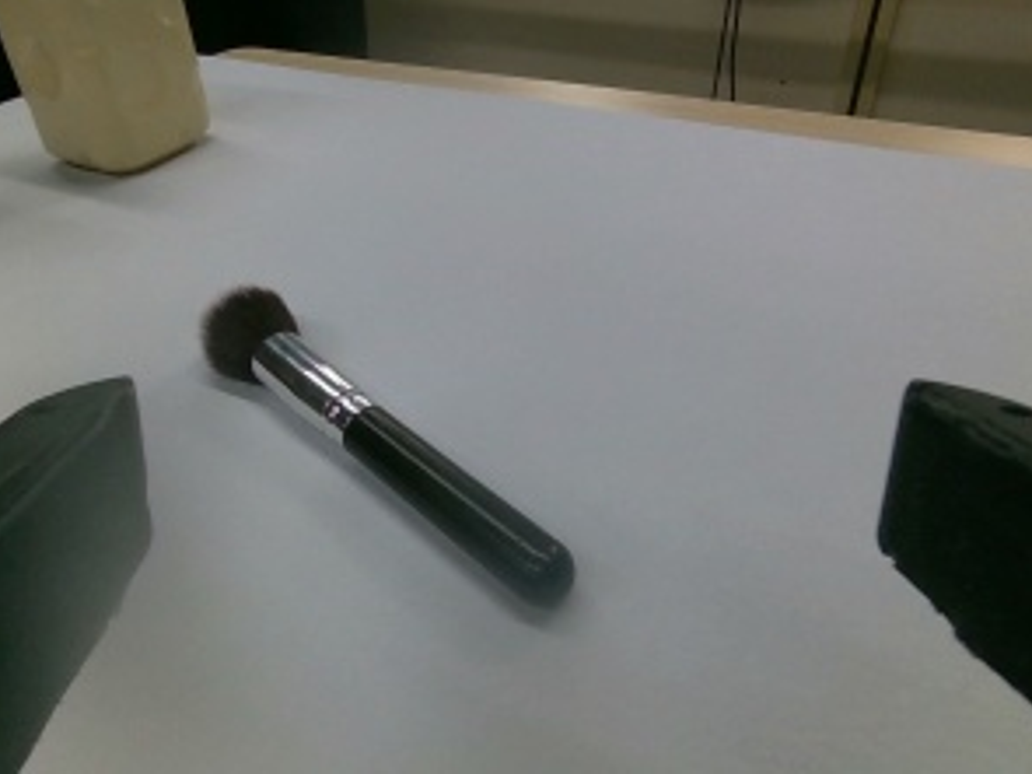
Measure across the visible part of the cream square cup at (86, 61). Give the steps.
Actual size ≈ 9.8 cm
Edges: (18, 78), (191, 35)
Size in pixels = √((191 − 18)² + (78 − 35)²) = 178 px
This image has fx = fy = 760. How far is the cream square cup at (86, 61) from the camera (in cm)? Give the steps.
Distance from the camera = focal length × actual size / size in pixels = 760 × 9.8 / 178 = 41.8 cm
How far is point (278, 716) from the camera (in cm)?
16.9
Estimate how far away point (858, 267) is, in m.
0.297
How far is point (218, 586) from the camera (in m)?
0.199
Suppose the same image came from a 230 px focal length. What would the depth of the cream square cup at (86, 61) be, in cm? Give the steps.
Distance from the camera = focal length × actual size / size in pixels = 230 × 9.8 / 178 = 12.7 cm
